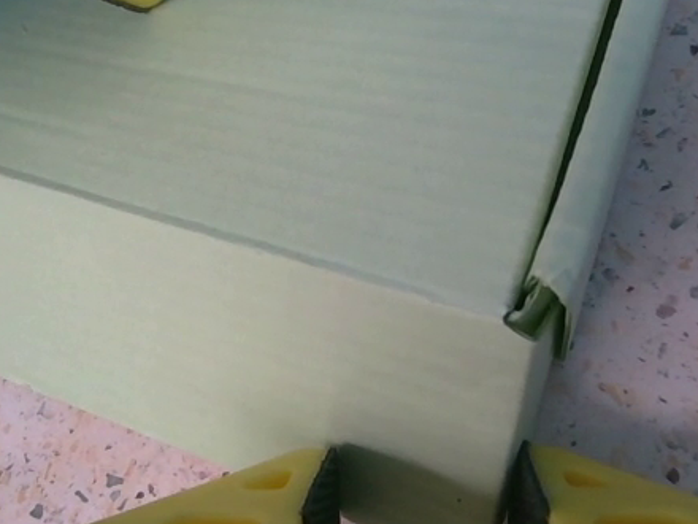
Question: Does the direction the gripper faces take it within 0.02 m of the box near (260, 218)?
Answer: nope

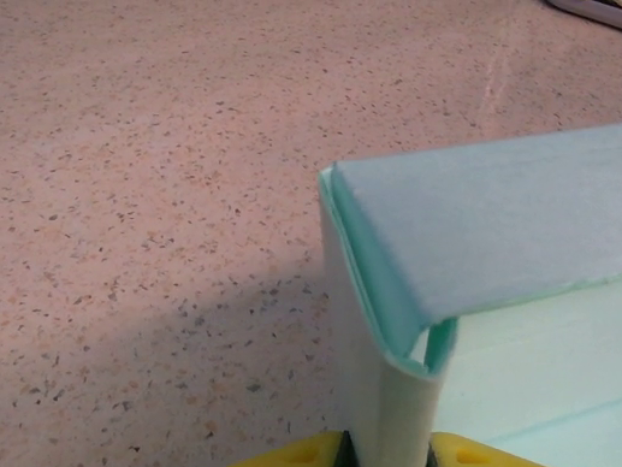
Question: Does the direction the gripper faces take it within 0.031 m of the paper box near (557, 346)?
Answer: nope

